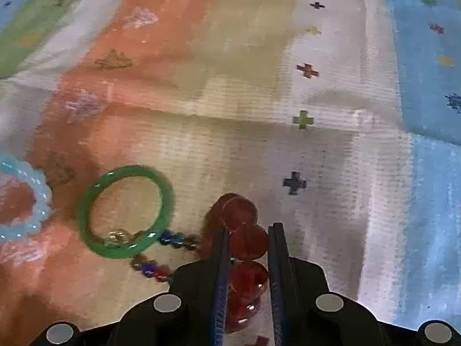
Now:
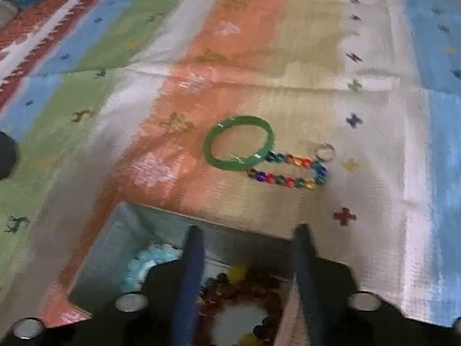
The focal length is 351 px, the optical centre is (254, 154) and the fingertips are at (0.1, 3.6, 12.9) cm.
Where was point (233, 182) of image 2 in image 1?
[112, 275]
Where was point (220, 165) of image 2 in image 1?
[99, 244]
